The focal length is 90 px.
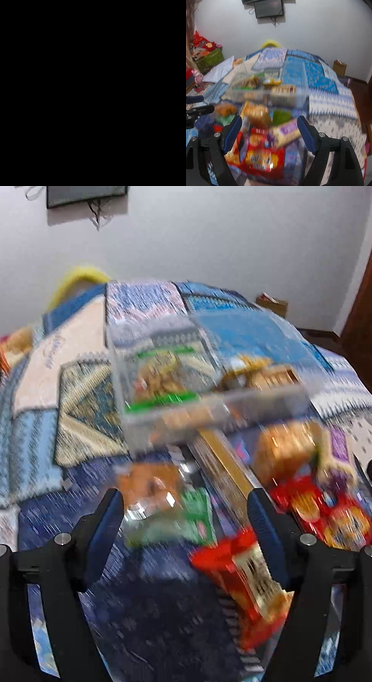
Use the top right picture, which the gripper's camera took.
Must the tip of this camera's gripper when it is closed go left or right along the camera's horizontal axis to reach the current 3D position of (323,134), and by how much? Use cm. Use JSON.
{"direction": "right", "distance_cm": 6.0}

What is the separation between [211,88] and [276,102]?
0.438 metres

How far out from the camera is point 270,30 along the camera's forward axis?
1090 millimetres

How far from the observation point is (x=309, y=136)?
7.5 cm

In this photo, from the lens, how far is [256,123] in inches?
7.59

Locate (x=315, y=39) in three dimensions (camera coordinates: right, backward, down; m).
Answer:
(0.576, -1.074, -0.787)

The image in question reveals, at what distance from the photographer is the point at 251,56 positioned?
2.190 ft

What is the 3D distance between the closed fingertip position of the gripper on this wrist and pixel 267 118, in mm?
70

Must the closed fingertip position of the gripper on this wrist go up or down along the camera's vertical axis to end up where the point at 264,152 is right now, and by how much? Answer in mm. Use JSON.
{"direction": "down", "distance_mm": 83}

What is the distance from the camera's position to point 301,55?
0.541 metres

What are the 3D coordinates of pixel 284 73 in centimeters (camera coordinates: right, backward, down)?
(2.7, -38.9, -8.7)

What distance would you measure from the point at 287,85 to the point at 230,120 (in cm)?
20.1

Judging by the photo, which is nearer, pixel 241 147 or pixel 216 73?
pixel 241 147

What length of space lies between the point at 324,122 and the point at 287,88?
149mm

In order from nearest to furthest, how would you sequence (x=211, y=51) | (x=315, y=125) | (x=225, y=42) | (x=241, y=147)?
(x=241, y=147)
(x=315, y=125)
(x=211, y=51)
(x=225, y=42)

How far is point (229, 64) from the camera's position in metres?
0.803

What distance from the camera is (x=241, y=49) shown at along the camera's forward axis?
1.351 metres

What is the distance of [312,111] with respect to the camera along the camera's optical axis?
0.257 meters

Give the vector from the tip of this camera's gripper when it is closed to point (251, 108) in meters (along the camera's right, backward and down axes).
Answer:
(-0.047, -0.060, -0.005)

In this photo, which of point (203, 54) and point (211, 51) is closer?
point (203, 54)

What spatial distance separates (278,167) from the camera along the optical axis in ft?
0.417

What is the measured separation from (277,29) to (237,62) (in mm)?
813

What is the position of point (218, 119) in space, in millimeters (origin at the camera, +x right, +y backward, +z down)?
(-189, -222, 83)

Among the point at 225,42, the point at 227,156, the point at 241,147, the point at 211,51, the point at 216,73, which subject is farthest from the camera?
the point at 225,42

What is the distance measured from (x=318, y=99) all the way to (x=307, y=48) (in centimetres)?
119.9

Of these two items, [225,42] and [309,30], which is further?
[225,42]

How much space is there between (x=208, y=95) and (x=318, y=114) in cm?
52.8
